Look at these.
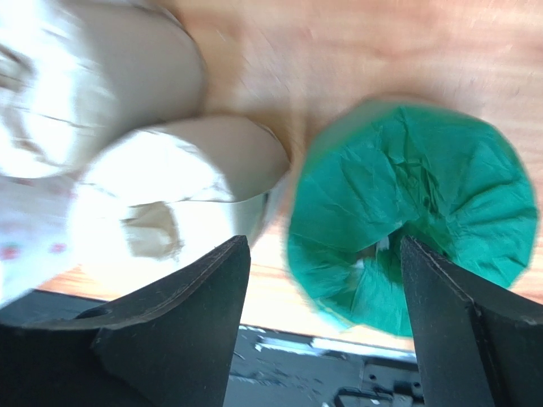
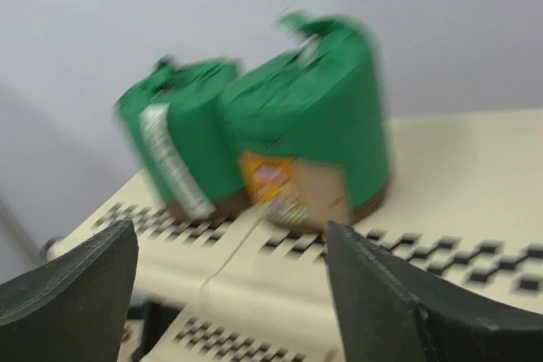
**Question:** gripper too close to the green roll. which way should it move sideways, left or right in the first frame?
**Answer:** left

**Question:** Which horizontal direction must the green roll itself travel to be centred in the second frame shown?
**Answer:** right

